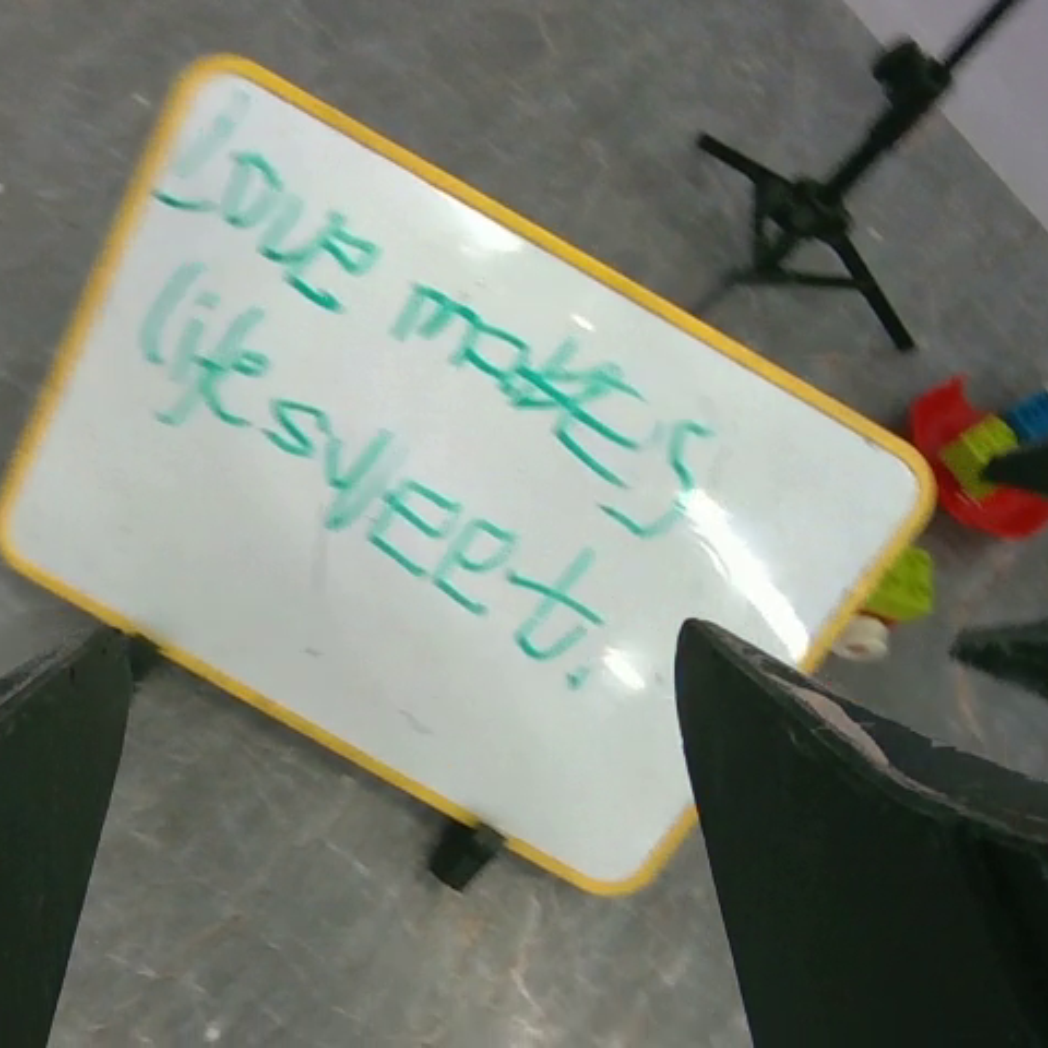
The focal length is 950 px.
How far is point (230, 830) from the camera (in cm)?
37.8
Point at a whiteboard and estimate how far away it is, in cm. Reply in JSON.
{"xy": [405, 468], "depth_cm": 34.5}
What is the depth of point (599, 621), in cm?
35.2
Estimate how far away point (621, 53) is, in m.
0.621
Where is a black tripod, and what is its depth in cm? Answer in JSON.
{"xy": [798, 217], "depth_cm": 50.5}
